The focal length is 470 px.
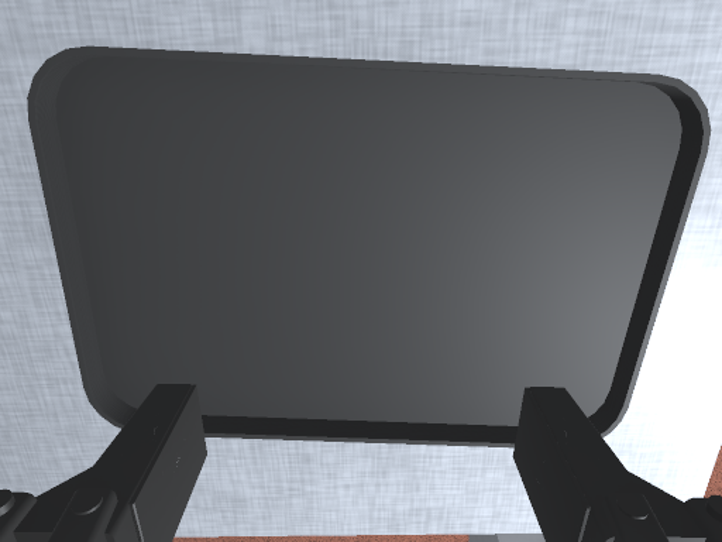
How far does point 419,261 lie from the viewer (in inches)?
8.46

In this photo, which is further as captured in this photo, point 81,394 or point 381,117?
point 81,394

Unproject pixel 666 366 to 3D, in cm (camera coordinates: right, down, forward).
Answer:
(15.5, 4.8, 23.9)

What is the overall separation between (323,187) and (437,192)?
0.05 metres

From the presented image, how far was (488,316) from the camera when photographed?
8.87 inches

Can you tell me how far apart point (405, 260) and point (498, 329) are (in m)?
0.06

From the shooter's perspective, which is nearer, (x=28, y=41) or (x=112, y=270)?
(x=28, y=41)

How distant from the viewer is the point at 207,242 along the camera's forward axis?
0.693 ft

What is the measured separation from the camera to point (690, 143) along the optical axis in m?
0.19

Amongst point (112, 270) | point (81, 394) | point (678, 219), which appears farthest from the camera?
point (81, 394)

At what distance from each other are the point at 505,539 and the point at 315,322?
121.1 centimetres

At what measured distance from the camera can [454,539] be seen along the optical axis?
1.52 meters

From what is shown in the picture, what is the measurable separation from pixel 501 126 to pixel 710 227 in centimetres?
10.9

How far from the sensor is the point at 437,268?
216 mm

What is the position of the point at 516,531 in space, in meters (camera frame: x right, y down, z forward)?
(0.093, 0.156, 0.282)

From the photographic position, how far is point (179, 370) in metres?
0.24

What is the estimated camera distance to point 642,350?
0.713 feet

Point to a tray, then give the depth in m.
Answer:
[361, 236], 0.210 m
